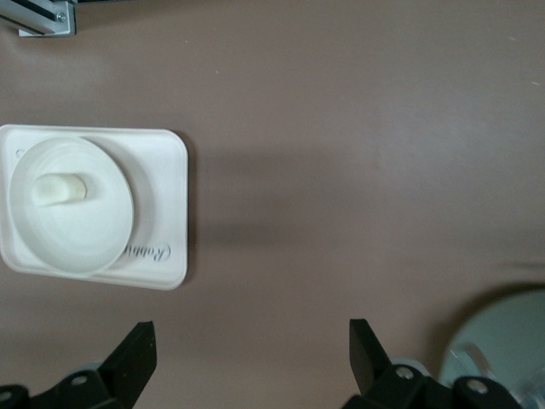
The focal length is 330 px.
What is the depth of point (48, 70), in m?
0.463
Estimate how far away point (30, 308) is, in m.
0.530
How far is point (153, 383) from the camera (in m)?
0.509
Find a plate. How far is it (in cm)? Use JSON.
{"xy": [94, 239], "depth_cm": 48.6}
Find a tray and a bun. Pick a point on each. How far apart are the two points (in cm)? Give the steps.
Tray: at (162, 213), depth: about 46.0 cm
Bun: at (59, 190), depth: about 44.0 cm
Offset across the image: about 13.7 cm
Depth offset = 46.0 - 44.0 = 2.0 cm
Distance = sqrt(offset across the image^2 + depth offset^2) = sqrt(13.7^2 + 2.0^2) = 13.8 cm
